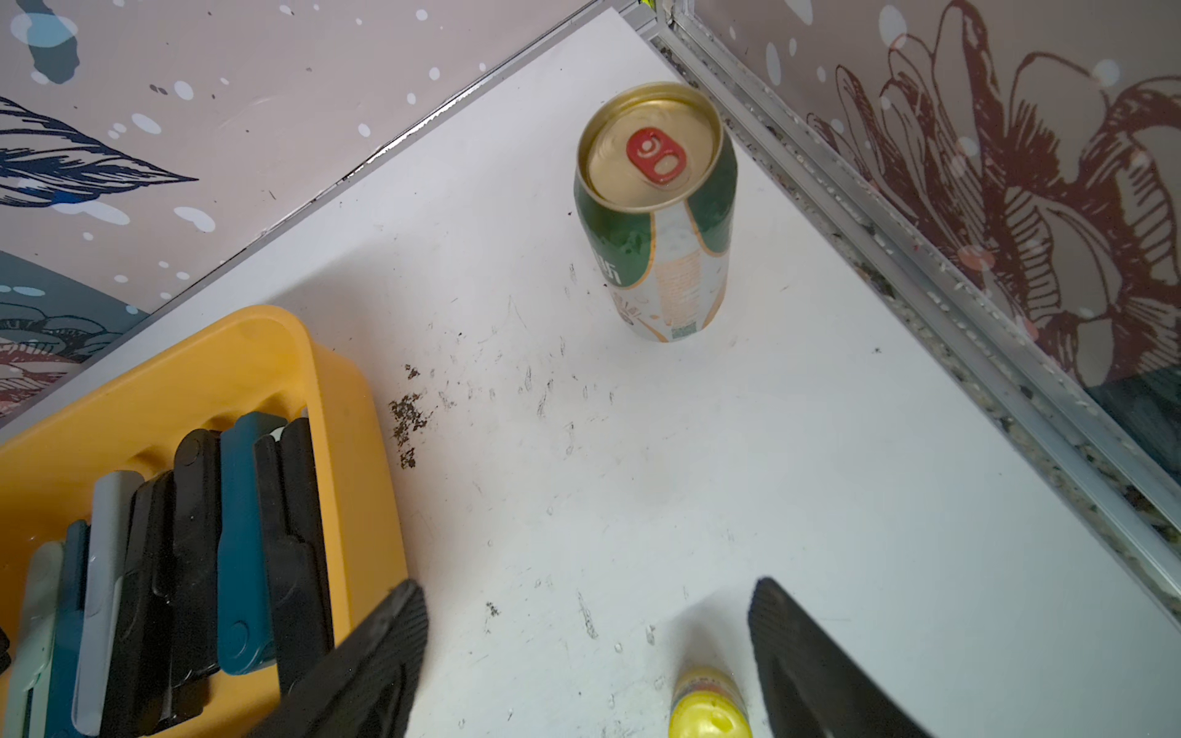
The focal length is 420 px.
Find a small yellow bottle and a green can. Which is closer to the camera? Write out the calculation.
Small yellow bottle: pixel (705, 708), depth ~ 16.7 cm
Green can: pixel (659, 210), depth ~ 14.6 cm
Comparison: 14.6 < 16.7
Answer: green can
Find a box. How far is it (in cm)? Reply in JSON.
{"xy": [192, 364], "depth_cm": 25.3}
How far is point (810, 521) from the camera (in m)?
0.207
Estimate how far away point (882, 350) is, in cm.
22.1
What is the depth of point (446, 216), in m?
0.324
